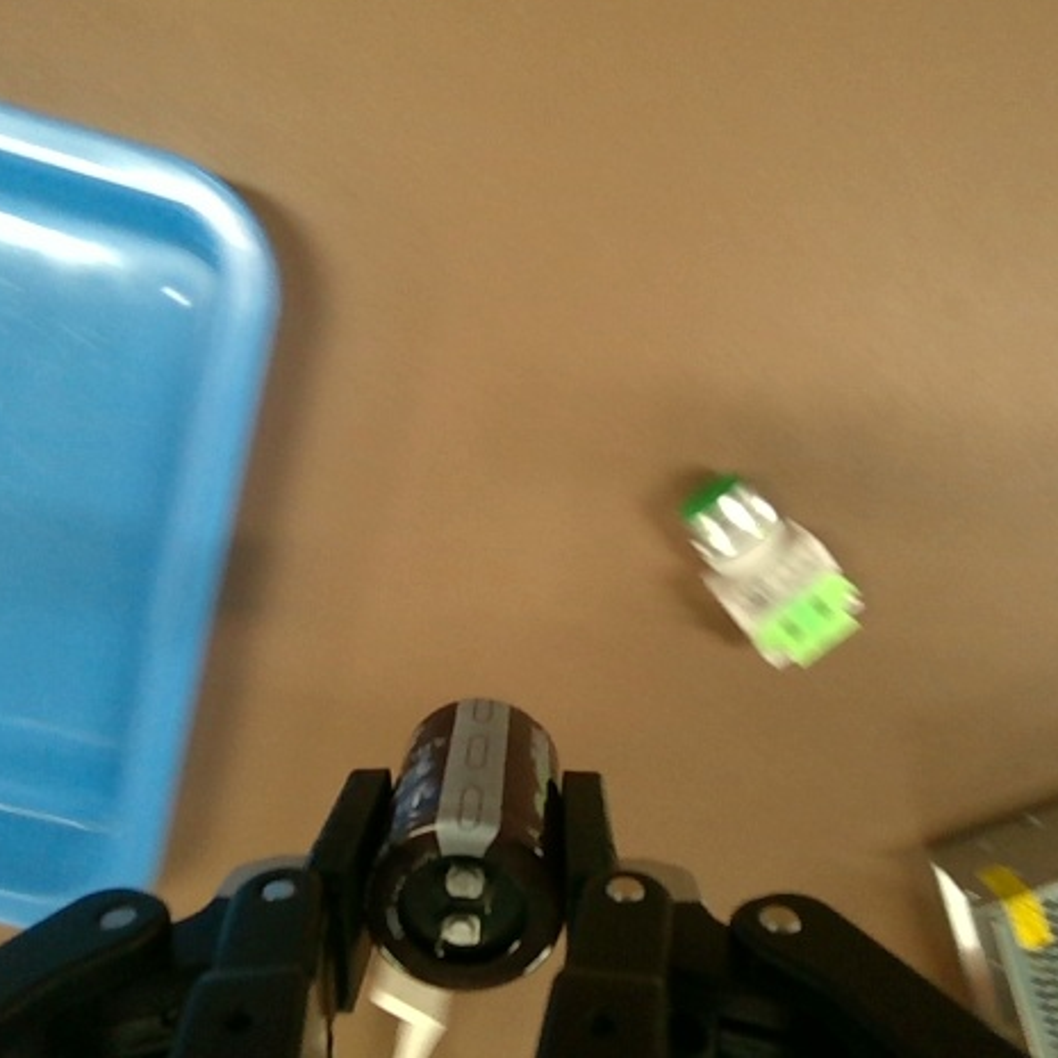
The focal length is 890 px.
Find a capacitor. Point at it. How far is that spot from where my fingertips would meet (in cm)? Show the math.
Where the fingertips would meet: pixel (472, 855), depth ≈ 16.4 cm
Capacitor: pixel (467, 870), depth ≈ 12.6 cm
Forward = object depth - fingertip depth = 12.6 - 16.4 = -3.8 cm
Right of the fingertips ≈ 0.2 cm
Down from the fingertips ≈ -1.2 cm
Straight-line distance = sqrt(forward^2 + right^2 + down^2) = sqrt((-3.8)^2 + 0.2^2 + (-1.2)^2) = 4.0 cm
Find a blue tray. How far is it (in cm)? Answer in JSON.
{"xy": [37, 301], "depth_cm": 28.5}
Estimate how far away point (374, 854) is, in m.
0.142
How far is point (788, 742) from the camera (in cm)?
32.9
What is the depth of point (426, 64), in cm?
27.3
